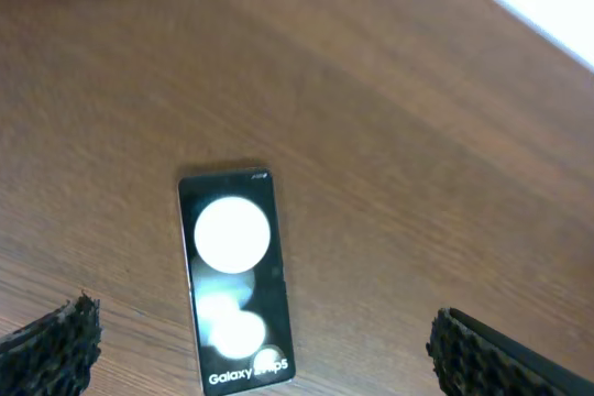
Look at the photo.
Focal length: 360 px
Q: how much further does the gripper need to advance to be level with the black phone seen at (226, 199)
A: That'd be 17.0 centimetres.
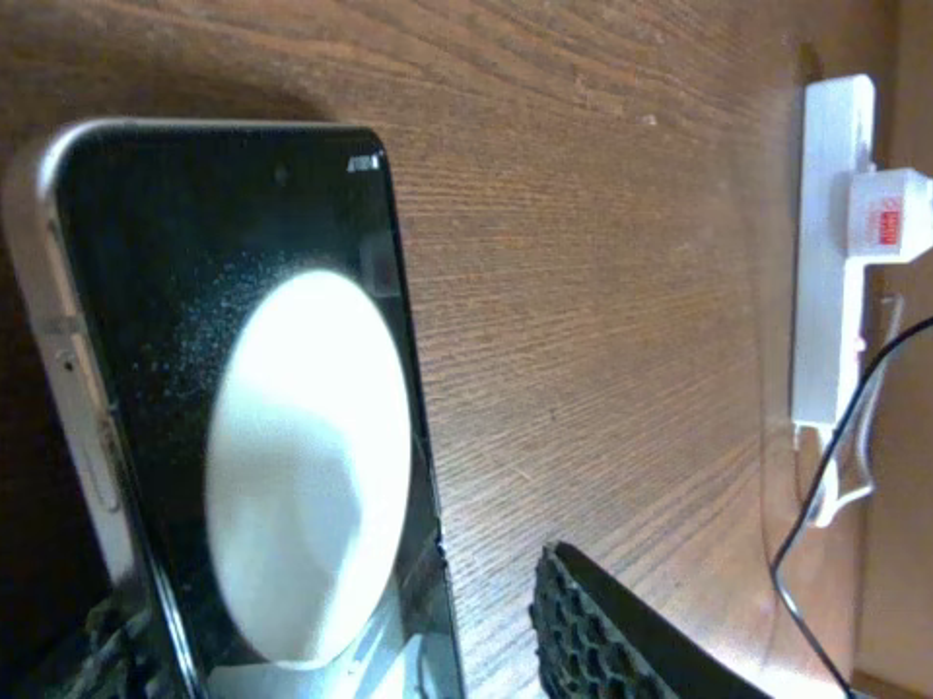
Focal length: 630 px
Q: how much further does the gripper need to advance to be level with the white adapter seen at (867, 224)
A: That'd be 26.3 centimetres.
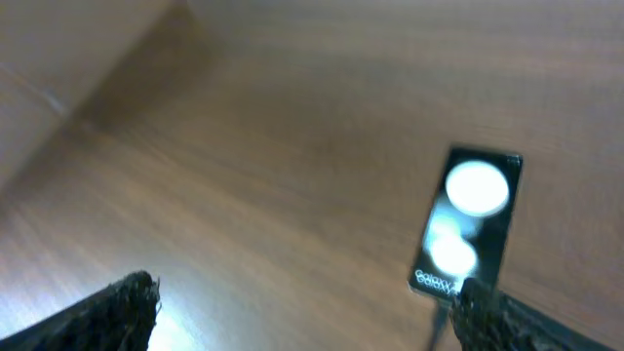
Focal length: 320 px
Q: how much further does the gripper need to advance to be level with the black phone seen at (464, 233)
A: That'd be 18.0 centimetres.
